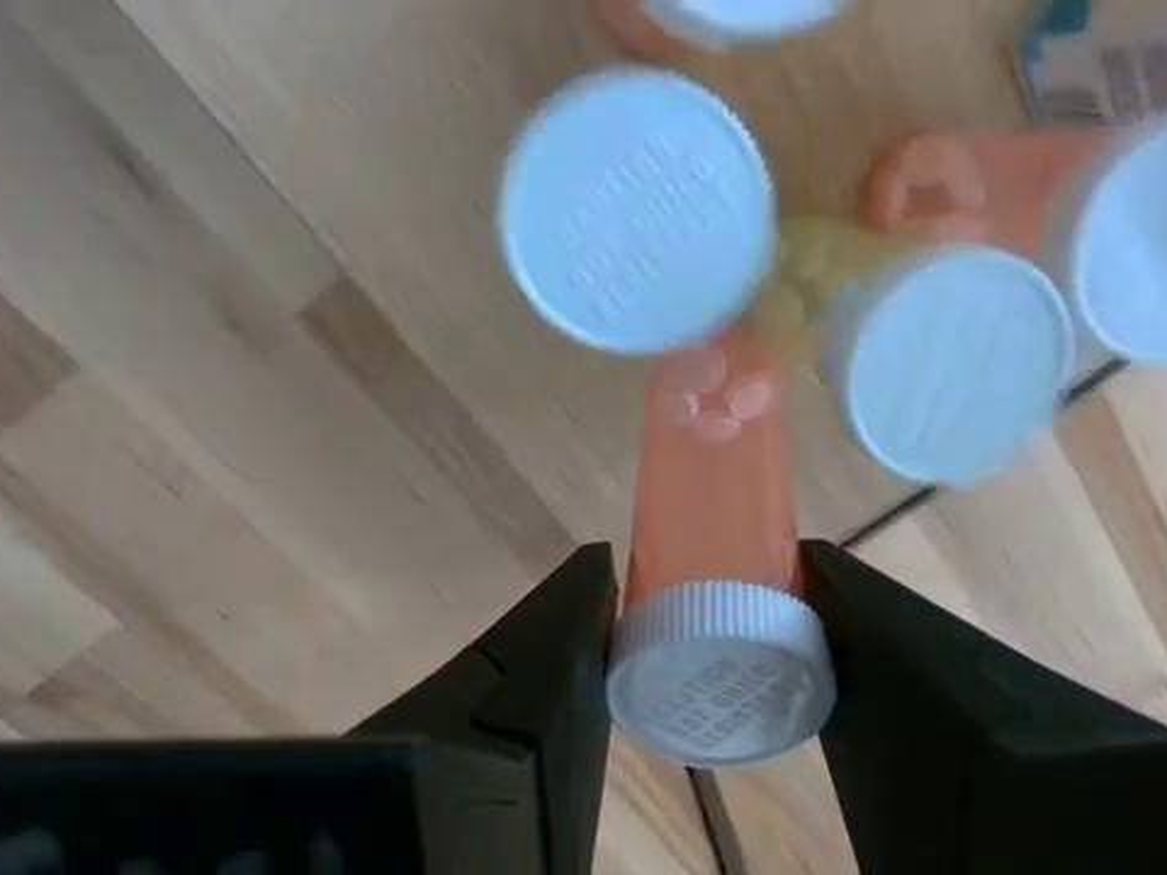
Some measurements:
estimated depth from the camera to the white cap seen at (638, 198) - 2.7 in
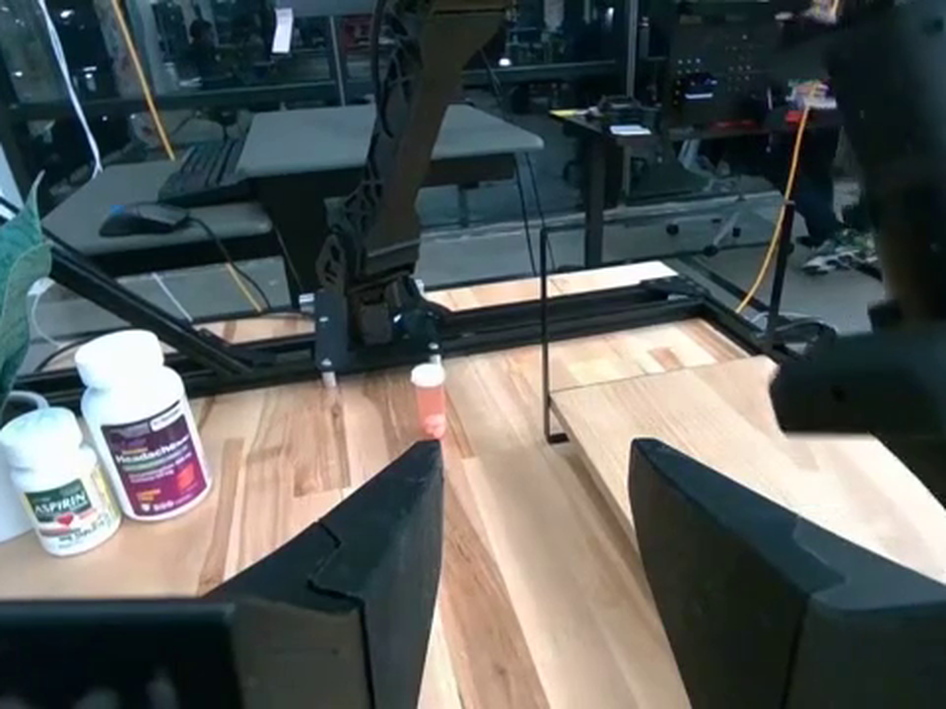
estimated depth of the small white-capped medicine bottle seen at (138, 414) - 16.6 in
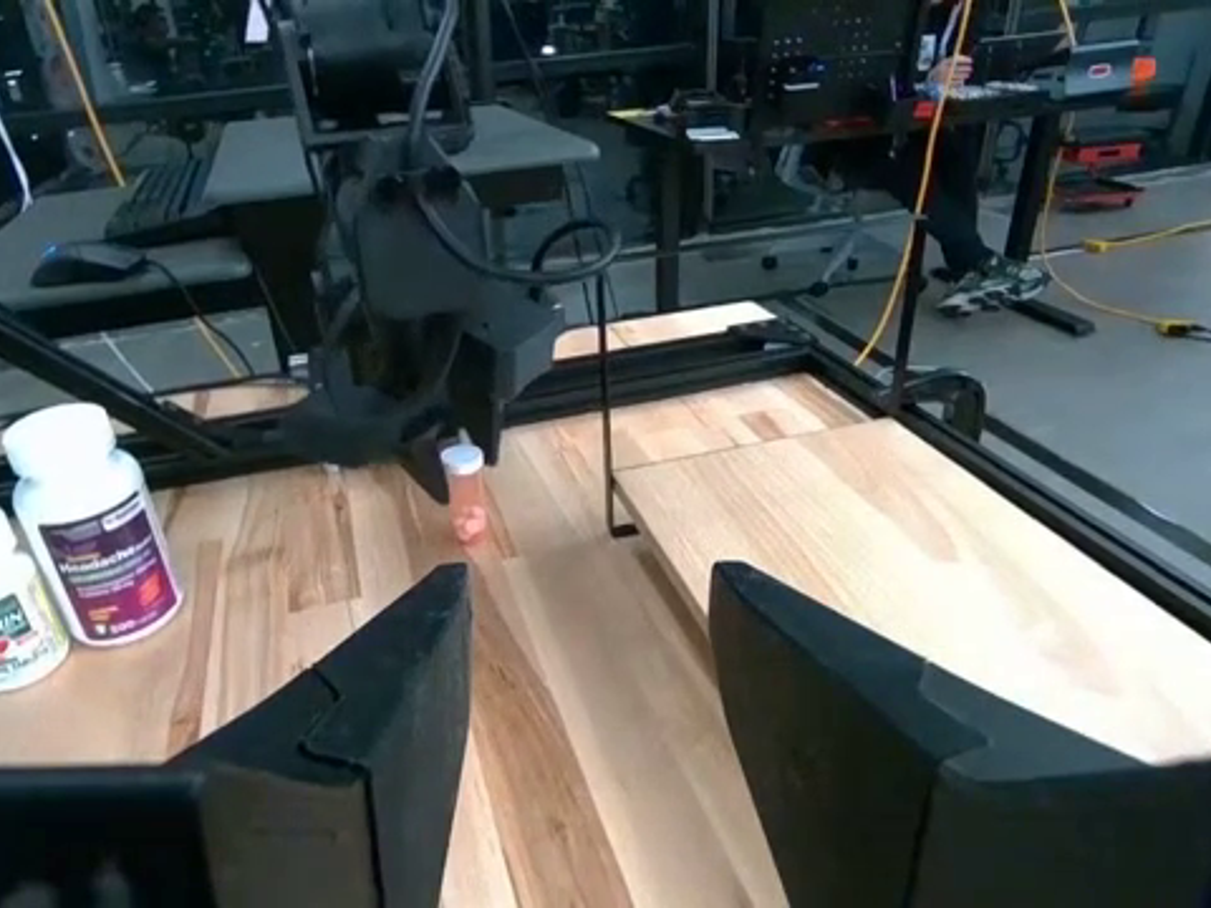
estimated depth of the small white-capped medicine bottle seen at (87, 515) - 16.6 in
